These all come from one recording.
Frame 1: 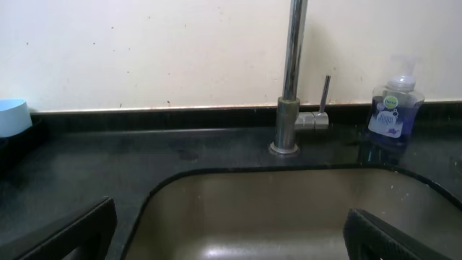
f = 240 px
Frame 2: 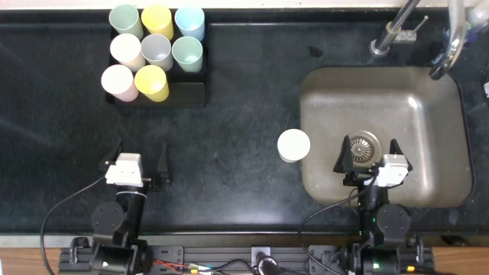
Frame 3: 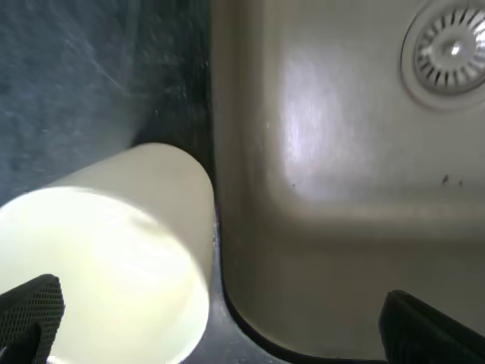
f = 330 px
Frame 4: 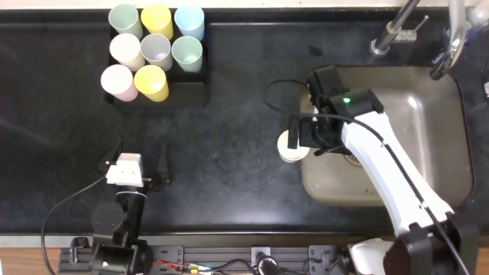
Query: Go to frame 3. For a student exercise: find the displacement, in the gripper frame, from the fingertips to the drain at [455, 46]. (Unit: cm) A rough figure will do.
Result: In the end effector's own frame, reaching the drain at [455, 46] takes a move of 21cm to the right, 5cm up and 26cm forward.
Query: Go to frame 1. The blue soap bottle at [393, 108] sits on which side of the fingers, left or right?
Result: Measured against the claw, the blue soap bottle at [393, 108] lies right.
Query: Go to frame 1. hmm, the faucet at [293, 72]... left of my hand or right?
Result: To bring the tool in line with the faucet at [293, 72], nudge it right.
